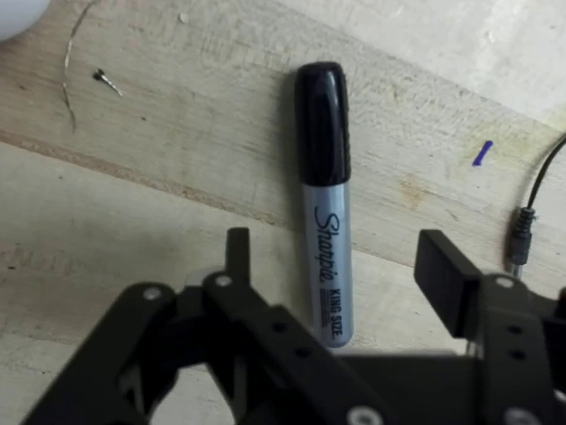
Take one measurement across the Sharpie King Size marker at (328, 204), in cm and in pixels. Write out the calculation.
True size ~ 2.1 cm
Endpoints: (303, 206), (349, 204)
Apparent size = sqrt((349 - 303)**2 + (206 - 204)**2) = 46 px
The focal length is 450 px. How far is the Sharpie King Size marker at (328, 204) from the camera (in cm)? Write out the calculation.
Depth = focal length * true size / apparent size = 450 * 2.1 / 46 = 20.5 cm
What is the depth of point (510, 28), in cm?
20.3
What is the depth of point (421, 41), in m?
0.199
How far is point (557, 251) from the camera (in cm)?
25.5
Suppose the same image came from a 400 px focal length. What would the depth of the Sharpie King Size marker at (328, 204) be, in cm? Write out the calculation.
Depth = focal length * true size / apparent size = 400 * 2.1 / 46 = 18.3 cm
